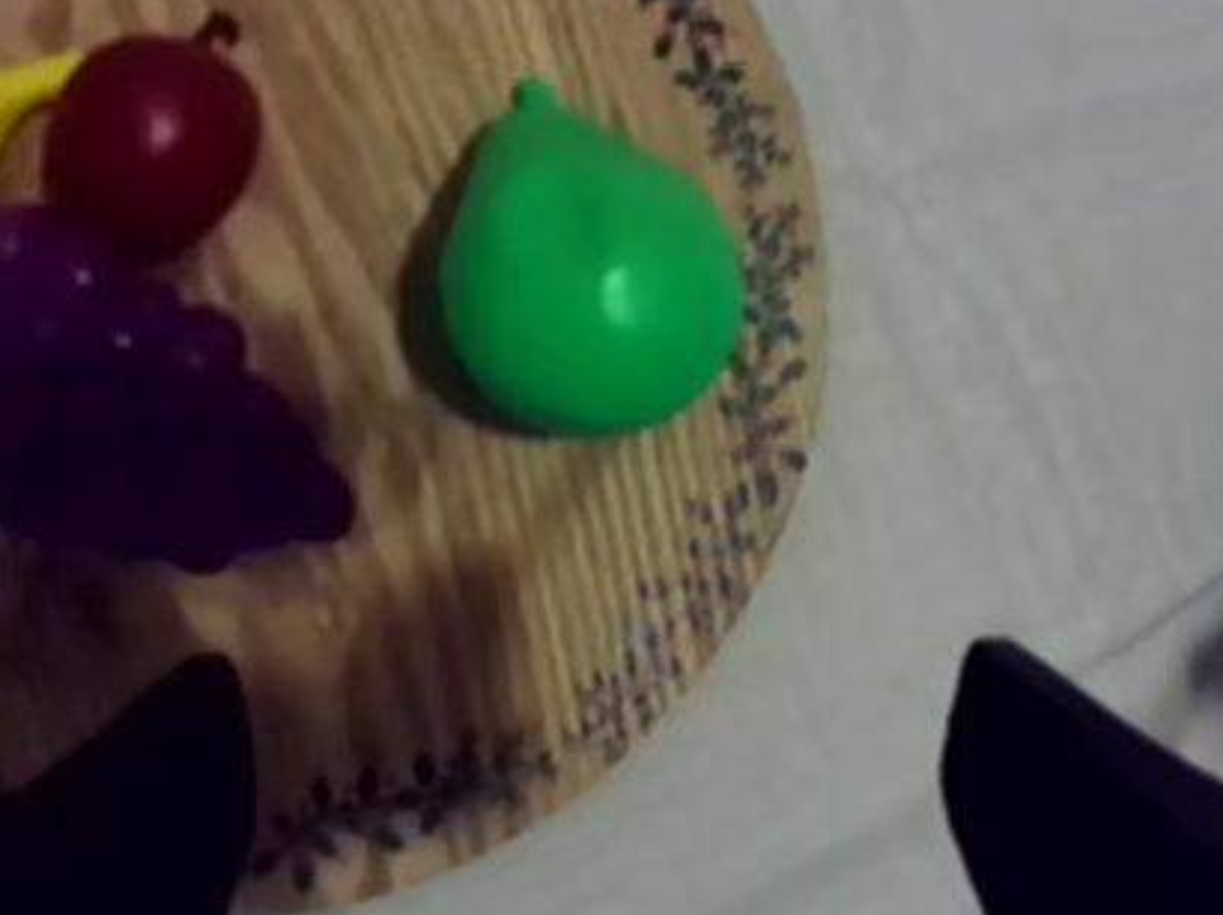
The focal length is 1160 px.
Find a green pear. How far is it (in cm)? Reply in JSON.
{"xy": [583, 278], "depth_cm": 24.1}
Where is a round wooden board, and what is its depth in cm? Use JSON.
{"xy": [481, 621], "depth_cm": 29.2}
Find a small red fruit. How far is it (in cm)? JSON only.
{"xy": [153, 138], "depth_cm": 22.7}
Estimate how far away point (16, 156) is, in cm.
25.6
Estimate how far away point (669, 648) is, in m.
0.303
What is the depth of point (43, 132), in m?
0.258
